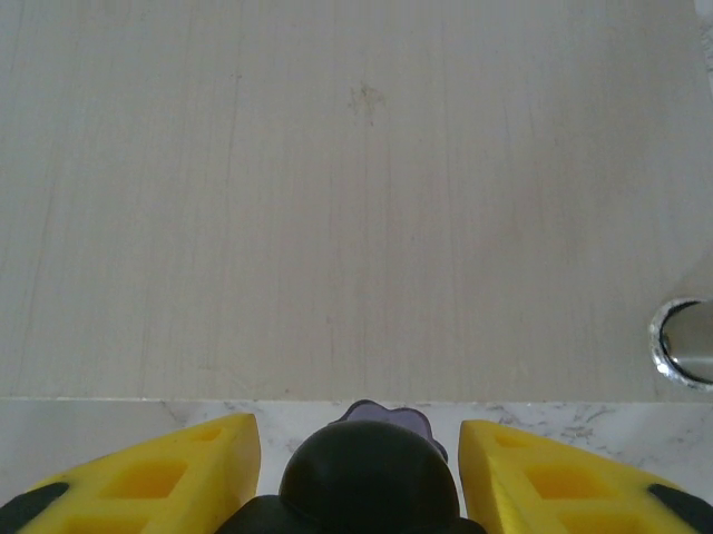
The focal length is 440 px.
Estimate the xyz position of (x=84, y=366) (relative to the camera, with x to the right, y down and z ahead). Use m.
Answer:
(-0.089, 0.031, 0.143)

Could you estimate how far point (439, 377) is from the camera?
14.2 centimetres

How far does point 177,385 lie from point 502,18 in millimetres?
181

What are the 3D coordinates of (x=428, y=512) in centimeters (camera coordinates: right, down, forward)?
(1.2, 4.2, 7.5)

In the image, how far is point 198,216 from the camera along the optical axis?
0.503 feet

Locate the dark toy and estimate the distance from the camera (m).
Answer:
(368, 477), 0.075 m

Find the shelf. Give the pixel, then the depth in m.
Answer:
[357, 200], 0.154 m

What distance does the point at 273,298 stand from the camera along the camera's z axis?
0.147 metres

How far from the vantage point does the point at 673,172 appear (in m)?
0.156

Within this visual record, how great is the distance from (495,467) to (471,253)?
3.53 inches

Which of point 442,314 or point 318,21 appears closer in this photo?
point 442,314

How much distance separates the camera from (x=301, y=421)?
0.658 feet

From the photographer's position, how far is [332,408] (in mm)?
201

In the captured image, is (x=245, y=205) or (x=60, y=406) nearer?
(x=245, y=205)

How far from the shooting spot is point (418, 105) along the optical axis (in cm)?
16.3

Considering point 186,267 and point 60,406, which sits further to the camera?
point 60,406

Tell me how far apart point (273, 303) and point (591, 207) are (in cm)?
11.5

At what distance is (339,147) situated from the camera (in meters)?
0.159

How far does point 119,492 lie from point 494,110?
0.524ft
